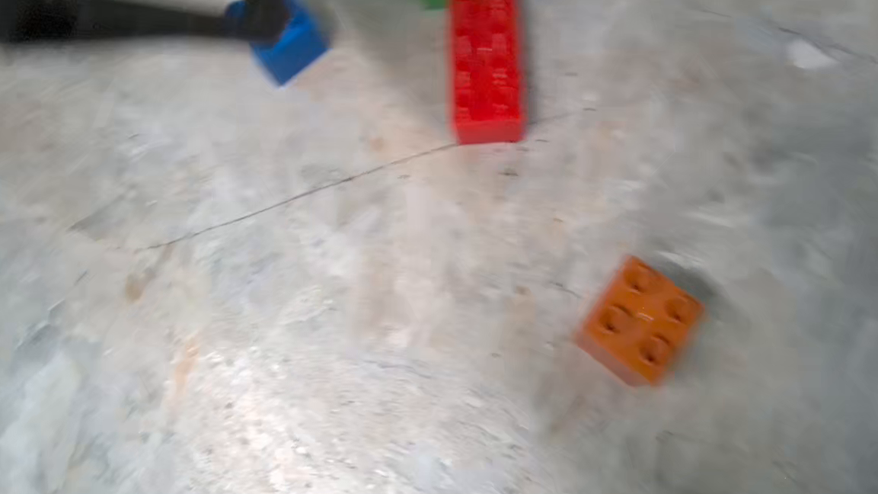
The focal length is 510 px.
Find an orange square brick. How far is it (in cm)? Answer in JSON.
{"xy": [644, 316], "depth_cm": 18.0}
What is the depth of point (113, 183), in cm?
23.9
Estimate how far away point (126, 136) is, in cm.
24.4
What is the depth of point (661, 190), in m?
0.229
